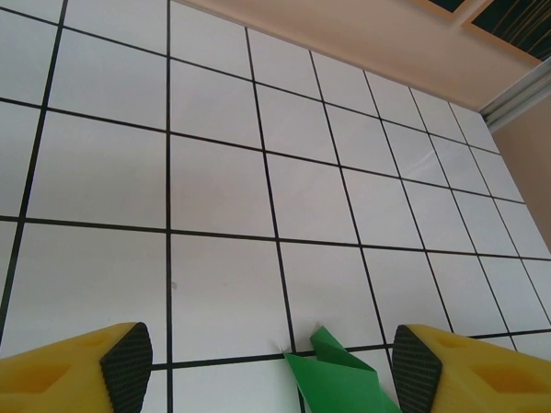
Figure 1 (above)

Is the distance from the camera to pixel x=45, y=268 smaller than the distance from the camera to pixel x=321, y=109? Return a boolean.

true

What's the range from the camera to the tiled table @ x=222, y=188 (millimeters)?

332

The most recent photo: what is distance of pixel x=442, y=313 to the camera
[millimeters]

395

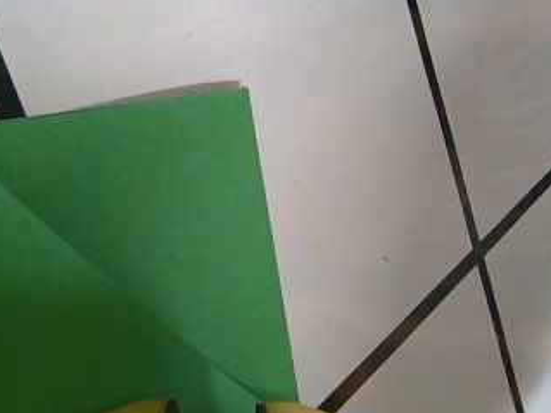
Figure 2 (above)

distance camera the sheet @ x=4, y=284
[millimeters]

80

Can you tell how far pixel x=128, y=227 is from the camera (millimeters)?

96

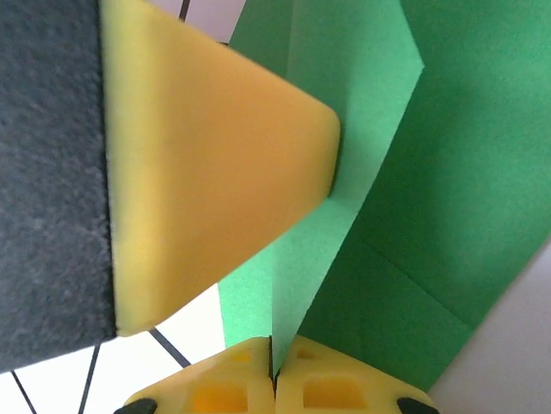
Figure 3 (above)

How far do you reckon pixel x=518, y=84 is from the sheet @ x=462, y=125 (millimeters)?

12

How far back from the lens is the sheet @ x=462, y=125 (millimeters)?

78

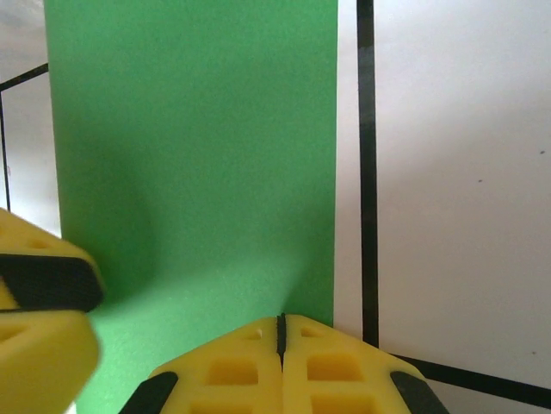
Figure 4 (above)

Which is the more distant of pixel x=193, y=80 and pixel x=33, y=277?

pixel x=193, y=80

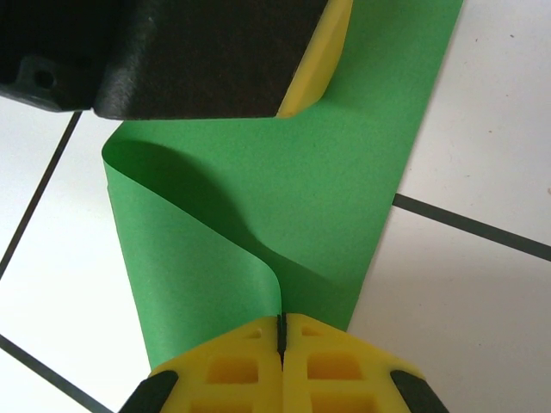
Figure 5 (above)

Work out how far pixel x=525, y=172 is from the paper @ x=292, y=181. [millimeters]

67

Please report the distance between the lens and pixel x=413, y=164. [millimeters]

103

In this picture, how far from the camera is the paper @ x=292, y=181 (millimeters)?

111

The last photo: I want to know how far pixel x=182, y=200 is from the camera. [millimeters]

119

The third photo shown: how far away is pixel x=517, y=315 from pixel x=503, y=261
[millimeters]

10

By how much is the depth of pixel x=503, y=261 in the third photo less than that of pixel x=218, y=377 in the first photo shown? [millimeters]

182

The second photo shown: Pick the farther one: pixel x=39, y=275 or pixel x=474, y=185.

pixel x=474, y=185

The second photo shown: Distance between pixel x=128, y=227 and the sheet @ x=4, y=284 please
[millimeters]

21

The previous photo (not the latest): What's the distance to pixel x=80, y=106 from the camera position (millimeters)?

136

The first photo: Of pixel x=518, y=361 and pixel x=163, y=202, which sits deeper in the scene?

pixel x=163, y=202

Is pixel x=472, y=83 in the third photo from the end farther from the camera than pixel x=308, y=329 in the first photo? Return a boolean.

false

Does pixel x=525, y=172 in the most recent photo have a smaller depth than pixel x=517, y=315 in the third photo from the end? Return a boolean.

false

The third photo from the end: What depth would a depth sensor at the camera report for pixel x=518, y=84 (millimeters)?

72

